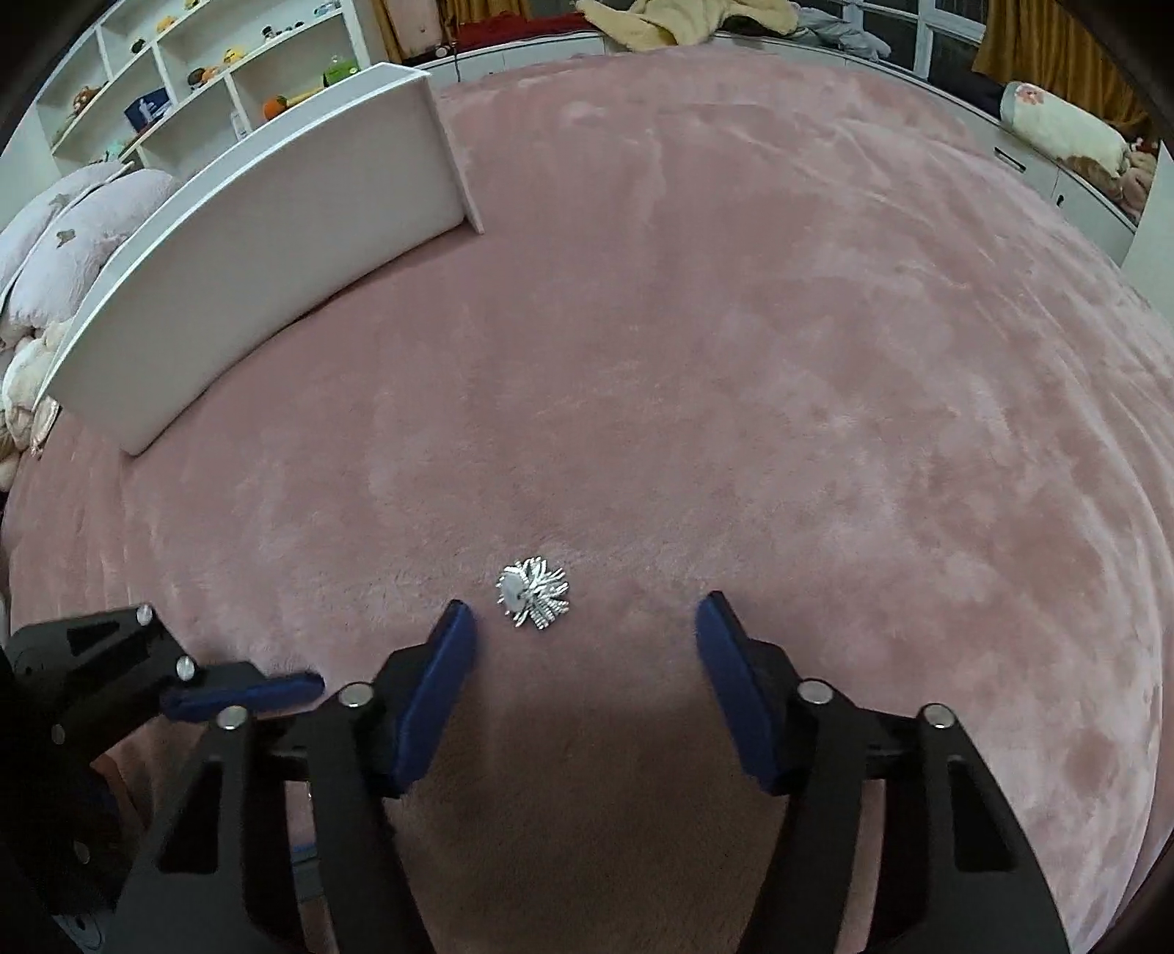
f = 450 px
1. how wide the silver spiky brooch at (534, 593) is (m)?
0.019 m
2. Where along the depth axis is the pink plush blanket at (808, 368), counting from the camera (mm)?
141 mm
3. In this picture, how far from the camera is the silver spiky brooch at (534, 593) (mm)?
120 mm
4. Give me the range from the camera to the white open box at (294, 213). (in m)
0.156 m
